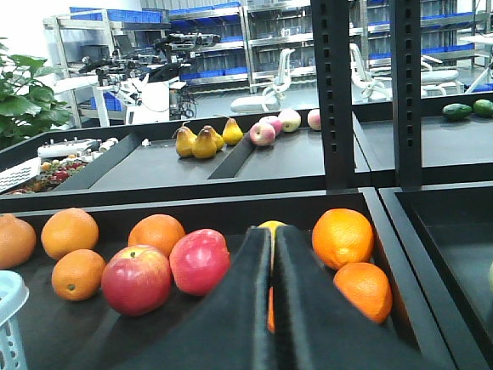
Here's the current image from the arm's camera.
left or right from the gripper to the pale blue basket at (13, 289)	left
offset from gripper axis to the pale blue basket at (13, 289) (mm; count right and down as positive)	(-245, 198)
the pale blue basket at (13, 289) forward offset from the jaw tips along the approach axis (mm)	234
